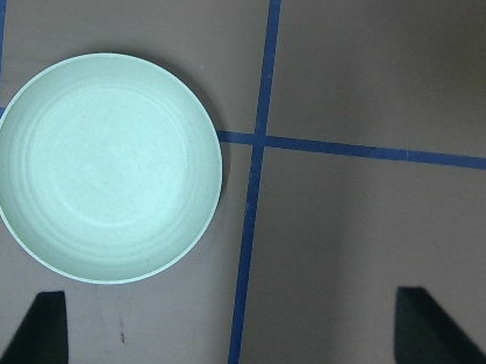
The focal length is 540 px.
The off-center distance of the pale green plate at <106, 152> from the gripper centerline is 3 in left.
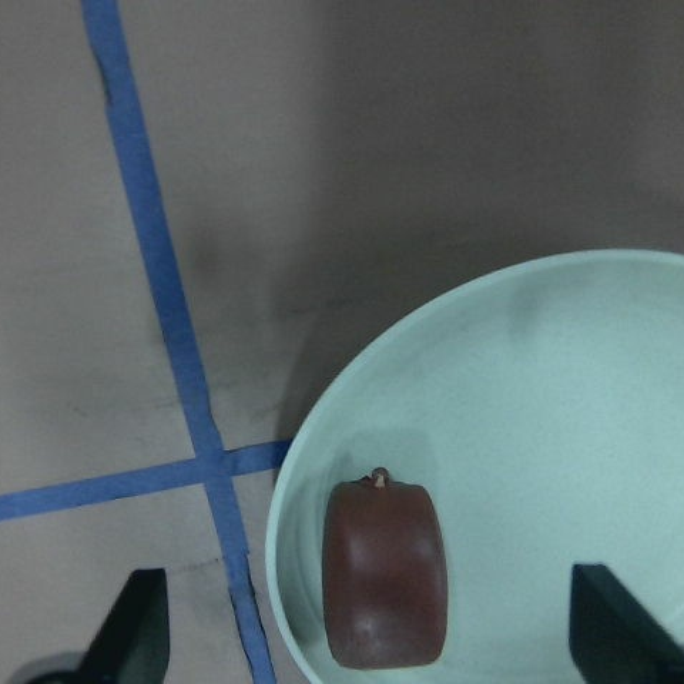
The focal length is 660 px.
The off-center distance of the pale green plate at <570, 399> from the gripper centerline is 3 in right.
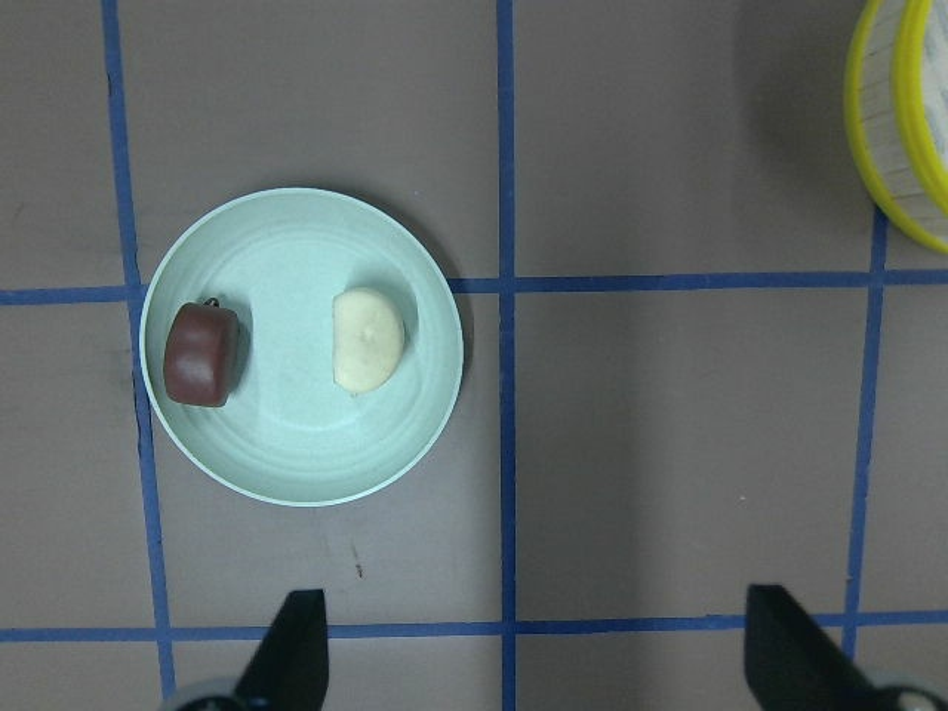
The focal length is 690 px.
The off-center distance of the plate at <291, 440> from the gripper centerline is 5 in left.
